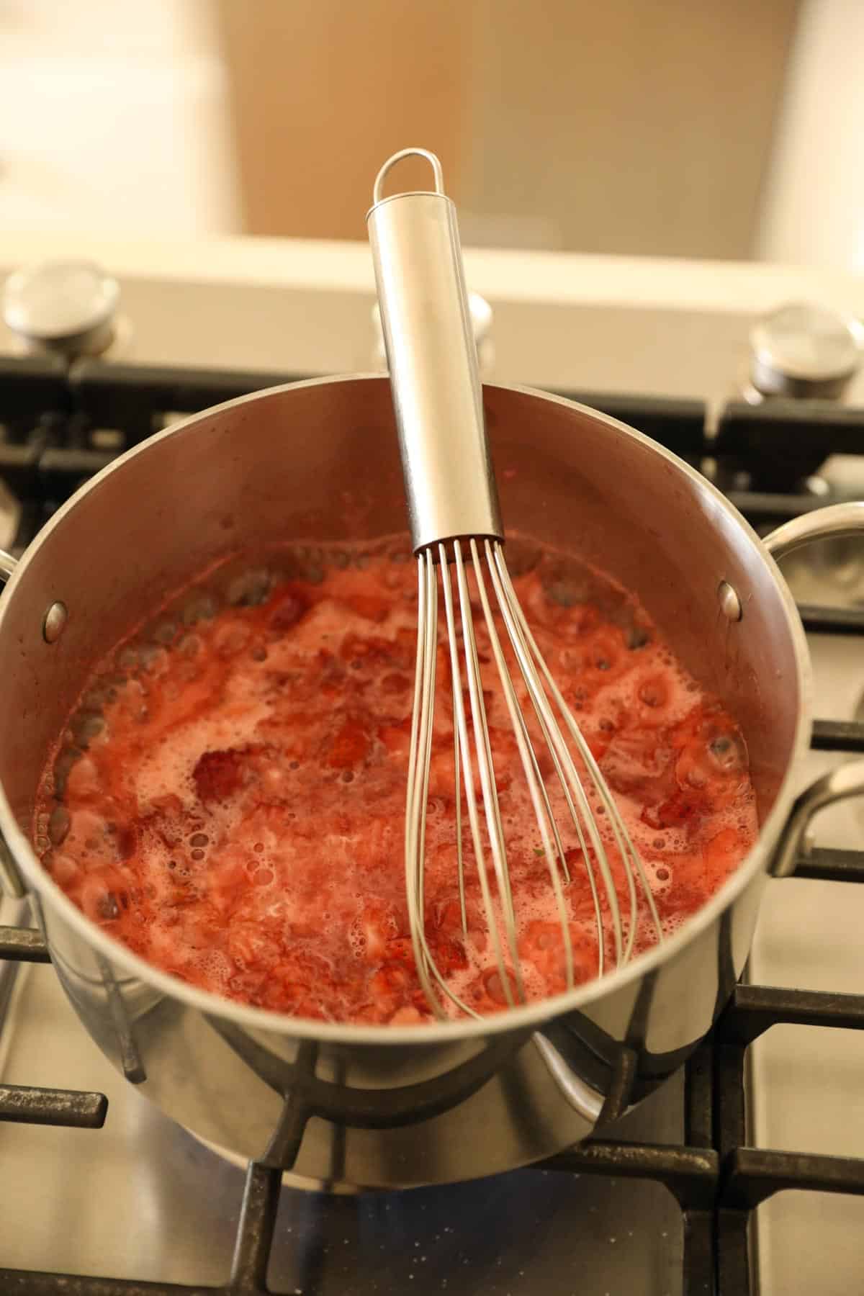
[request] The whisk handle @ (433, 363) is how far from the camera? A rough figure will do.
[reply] 52 cm.
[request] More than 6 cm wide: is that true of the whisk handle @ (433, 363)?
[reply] Nope.
